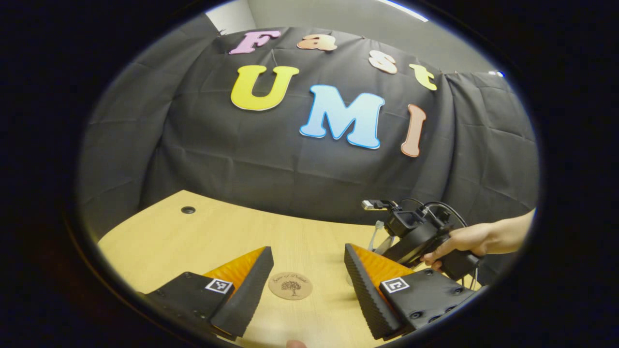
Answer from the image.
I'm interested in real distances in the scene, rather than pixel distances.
Input: Measure how far point x=255, y=245 and point x=333, y=152 are from each other.
Output: Looks like 55.6 centimetres.
Input: Measure how far point x=283, y=64 and point x=359, y=281 are from each other.
Output: Looks like 102.6 centimetres.
Input: Measure how far point x=417, y=240 and point x=274, y=85 are from each other.
Output: Looks like 89.1 centimetres.
Input: When you look at this photo, can you tell me which of the two, point x=255, y=245 or point x=417, y=240, is positioned farther away from the camera that took it?
Output: The more distant is point x=255, y=245.
Input: Give me the range from the camera to point x=274, y=85.
Output: Maybe 66.7 centimetres.
